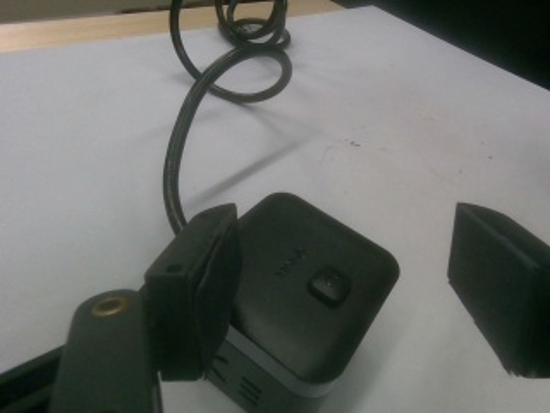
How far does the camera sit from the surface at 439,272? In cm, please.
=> In camera coordinates, the surface at 439,272 has a depth of 20.9 centimetres.
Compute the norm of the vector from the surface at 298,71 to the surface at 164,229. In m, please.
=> The real-world distance between the surface at 298,71 and the surface at 164,229 is approximately 0.225 metres.
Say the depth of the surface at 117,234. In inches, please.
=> The depth of the surface at 117,234 is 7.8 inches.
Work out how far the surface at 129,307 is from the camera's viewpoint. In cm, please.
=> Relative to the camera, the surface at 129,307 sits at a depth of 6.9 centimetres.
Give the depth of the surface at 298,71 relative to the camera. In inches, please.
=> The z-distance from the camera to the surface at 298,71 is 14.1 inches.
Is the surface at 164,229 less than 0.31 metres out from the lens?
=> yes
